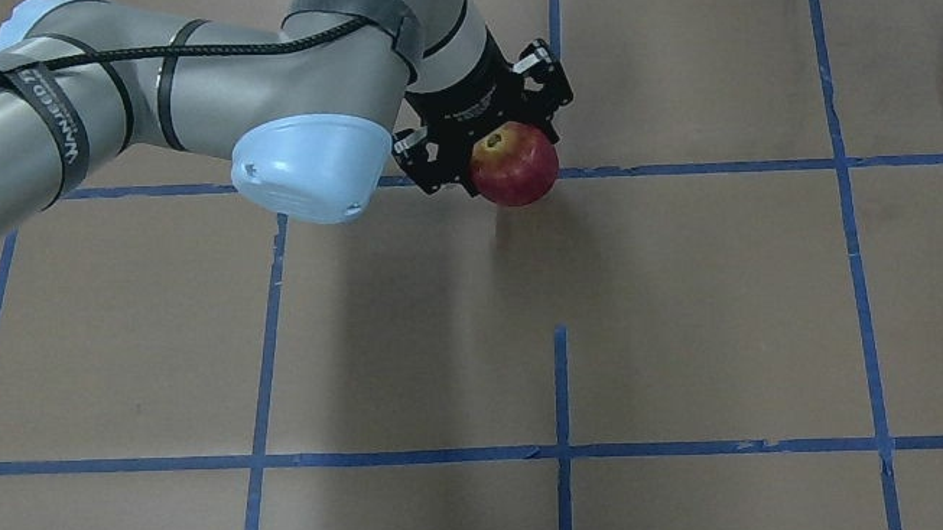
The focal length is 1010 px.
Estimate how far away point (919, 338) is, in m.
0.81
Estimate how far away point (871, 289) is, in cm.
82.8
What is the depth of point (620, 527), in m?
0.76
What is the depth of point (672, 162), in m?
0.88
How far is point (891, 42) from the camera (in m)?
0.92
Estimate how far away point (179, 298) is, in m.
0.86
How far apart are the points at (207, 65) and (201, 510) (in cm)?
40.7
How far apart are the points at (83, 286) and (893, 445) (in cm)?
67.8
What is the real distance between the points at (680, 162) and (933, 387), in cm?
27.4
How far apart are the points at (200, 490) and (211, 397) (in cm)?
7.3
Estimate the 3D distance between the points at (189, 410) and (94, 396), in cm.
8.1
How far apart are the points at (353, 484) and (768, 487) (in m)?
0.32
